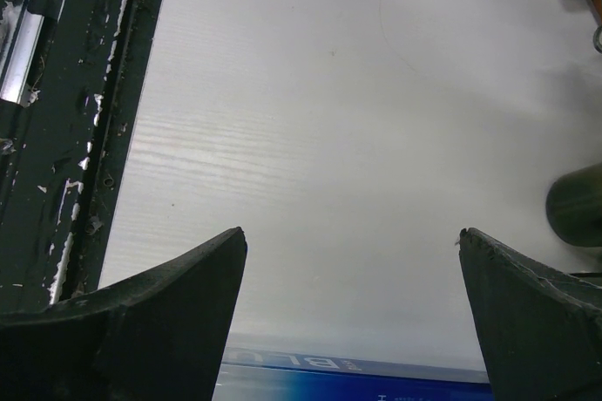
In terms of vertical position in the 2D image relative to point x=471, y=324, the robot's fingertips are further up.
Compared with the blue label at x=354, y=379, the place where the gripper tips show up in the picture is higher.
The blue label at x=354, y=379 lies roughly 12 centimeters from the fingertips.
